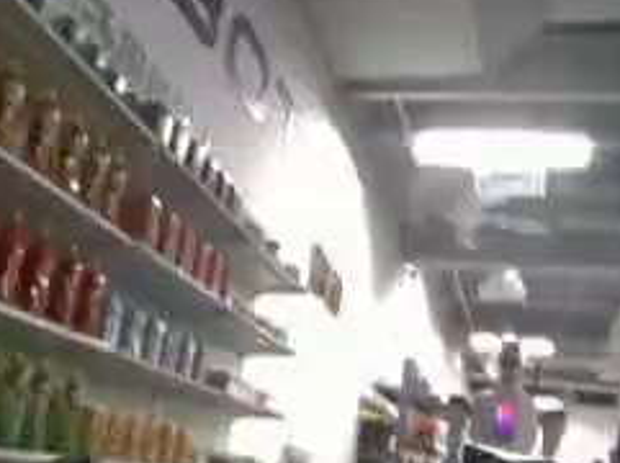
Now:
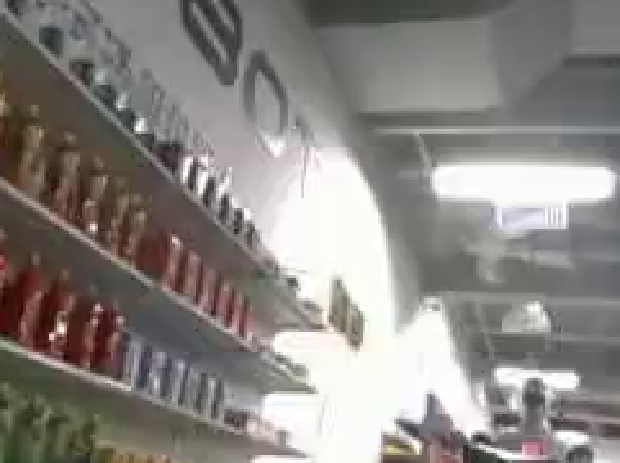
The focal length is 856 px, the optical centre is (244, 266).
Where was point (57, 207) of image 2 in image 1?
[39, 165]
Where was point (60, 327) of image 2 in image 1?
[42, 286]
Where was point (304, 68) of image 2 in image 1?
[286, 30]
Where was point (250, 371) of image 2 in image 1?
[231, 333]
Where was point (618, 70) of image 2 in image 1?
[599, 38]
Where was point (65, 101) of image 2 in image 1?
[46, 58]
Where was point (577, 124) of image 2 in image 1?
[556, 91]
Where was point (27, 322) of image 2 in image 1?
[8, 280]
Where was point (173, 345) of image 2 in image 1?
[154, 306]
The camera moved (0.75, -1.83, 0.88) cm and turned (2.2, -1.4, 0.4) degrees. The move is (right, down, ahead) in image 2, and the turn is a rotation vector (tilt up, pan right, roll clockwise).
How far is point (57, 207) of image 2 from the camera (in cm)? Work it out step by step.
Match in image 1: (39, 165)
Lens distortion: small
With the camera's turn undone = (39, 165) rotated by (-2.2, 1.4, -0.4) degrees = (61, 200)
Shift in y = 200 - 207 = -7 px, too small to triangulate
Depth by eye ≈ 207.9 cm
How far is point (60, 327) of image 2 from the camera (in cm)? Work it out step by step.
Match in image 1: (42, 286)
Lens distortion: small
With the camera's turn undone = (42, 286) rotated by (-2.2, 1.4, -0.4) degrees = (64, 320)
Shift in y = 320 - 327 = -7 px, too small to triangulate
Depth by eye ≈ 218.6 cm
